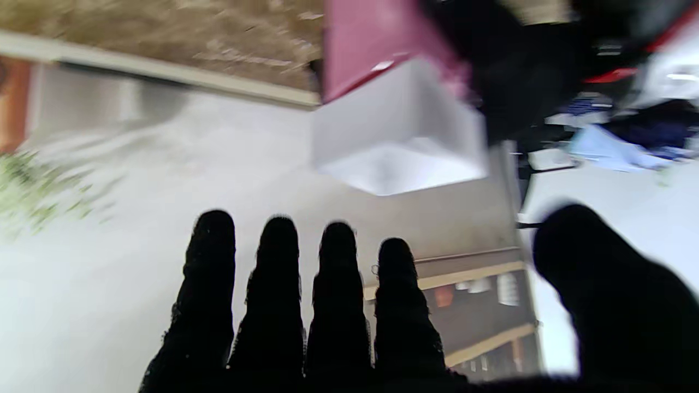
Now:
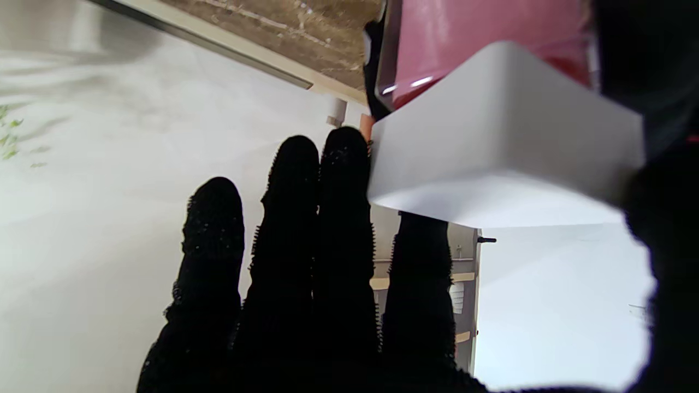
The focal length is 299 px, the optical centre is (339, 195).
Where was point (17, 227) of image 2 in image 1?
[96, 274]
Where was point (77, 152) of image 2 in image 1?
[135, 203]
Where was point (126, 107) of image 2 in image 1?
[168, 159]
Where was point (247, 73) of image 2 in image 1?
[263, 110]
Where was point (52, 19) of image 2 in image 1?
[102, 99]
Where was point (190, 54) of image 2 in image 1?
[213, 105]
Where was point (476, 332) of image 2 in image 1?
[537, 323]
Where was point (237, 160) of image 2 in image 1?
[267, 188]
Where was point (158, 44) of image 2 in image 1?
[188, 102]
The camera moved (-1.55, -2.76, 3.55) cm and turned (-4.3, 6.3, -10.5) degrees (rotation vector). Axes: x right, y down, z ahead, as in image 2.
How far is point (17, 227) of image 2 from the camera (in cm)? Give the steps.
Match in image 1: (96, 274)
Lens distortion: too large to triangulate
Depth ≈ 39.2 cm
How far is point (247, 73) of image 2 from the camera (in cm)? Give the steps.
Match in image 1: (263, 110)
Lens distortion: small
Corrected for the turn = (263, 110) rotated by (4.3, -6.3, 10.5) degrees = (245, 66)
Shift in y = 66 - 73 = -7 px, too small to triangulate
Depth ≈ 58.3 cm
